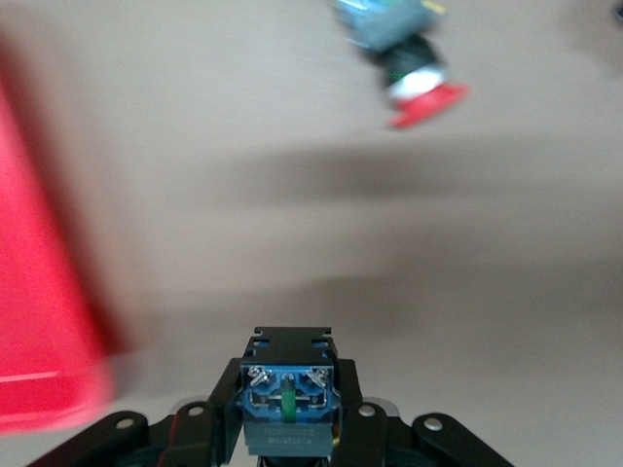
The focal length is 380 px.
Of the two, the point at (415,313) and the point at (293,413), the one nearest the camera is the point at (293,413).
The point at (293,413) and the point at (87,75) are 0.21 m apart.
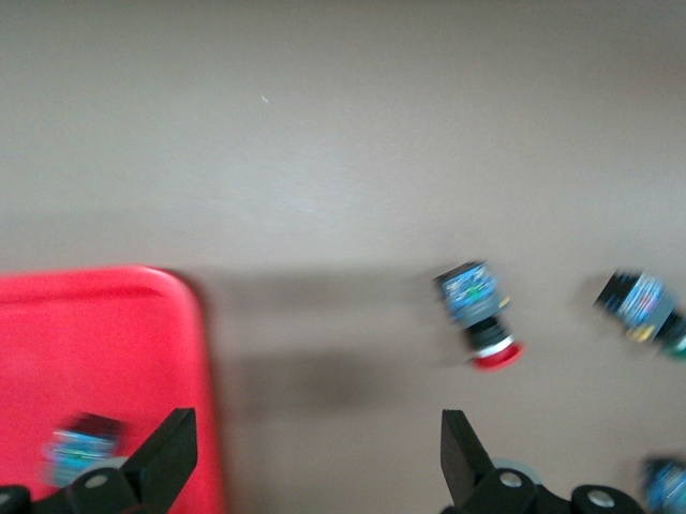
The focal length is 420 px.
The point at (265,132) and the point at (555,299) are 0.27 m apart.
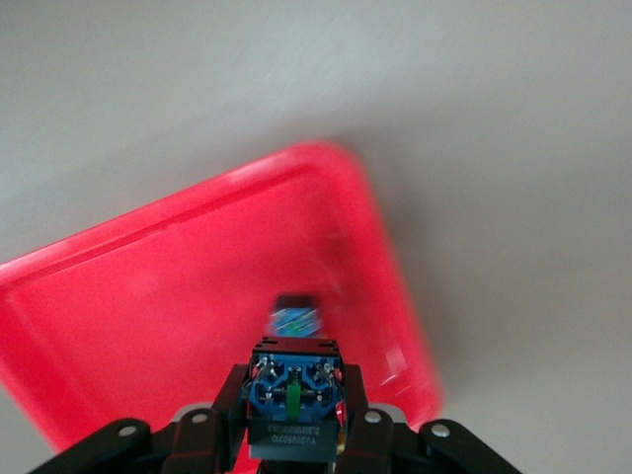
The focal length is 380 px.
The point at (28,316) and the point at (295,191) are 0.25 m apart.
